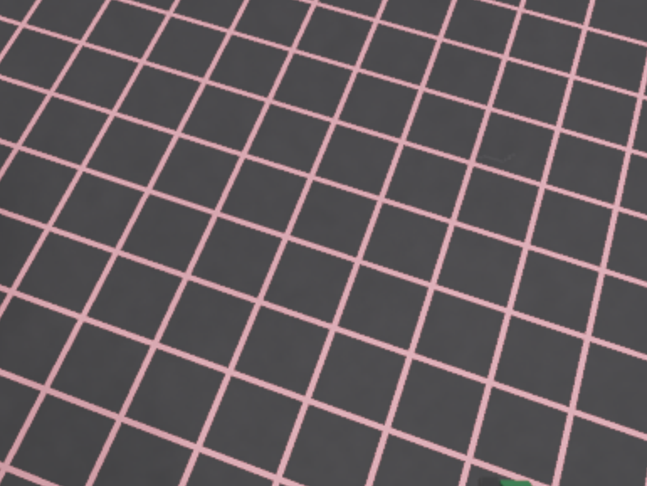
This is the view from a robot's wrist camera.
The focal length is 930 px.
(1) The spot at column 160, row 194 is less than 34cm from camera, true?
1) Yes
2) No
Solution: 1
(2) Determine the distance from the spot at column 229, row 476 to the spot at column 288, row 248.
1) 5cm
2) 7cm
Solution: 1
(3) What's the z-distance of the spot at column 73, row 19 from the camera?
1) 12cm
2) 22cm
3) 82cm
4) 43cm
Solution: 2
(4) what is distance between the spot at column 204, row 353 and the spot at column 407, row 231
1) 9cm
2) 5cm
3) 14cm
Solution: 2
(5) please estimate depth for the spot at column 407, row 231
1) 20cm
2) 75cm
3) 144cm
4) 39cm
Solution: 1
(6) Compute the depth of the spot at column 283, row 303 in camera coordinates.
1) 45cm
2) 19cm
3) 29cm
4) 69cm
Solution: 2
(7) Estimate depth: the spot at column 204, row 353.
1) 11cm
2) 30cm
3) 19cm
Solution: 3
